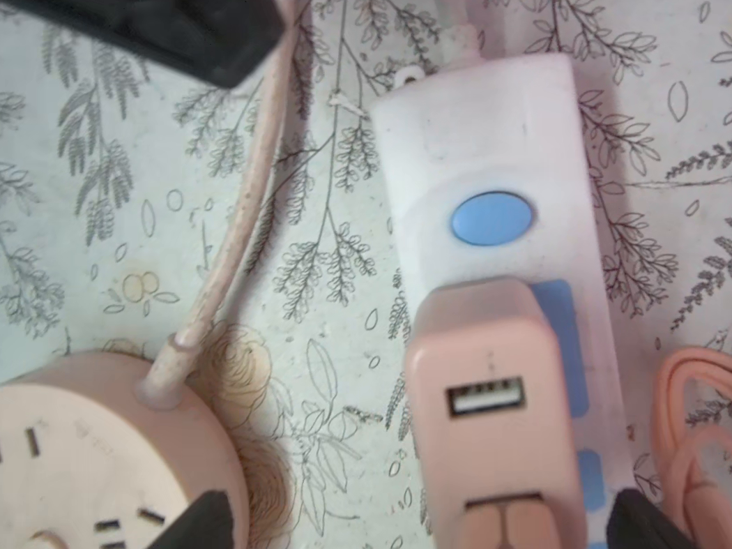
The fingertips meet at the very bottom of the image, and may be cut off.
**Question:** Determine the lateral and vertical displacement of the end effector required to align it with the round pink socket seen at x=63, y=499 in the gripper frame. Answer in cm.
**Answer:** left: 10, down: 3

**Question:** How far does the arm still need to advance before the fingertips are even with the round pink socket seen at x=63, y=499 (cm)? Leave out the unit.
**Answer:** 3

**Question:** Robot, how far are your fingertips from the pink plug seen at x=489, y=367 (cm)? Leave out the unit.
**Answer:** 4

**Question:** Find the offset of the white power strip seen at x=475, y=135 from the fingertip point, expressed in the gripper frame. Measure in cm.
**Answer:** right: 2, up: 6, forward: 5

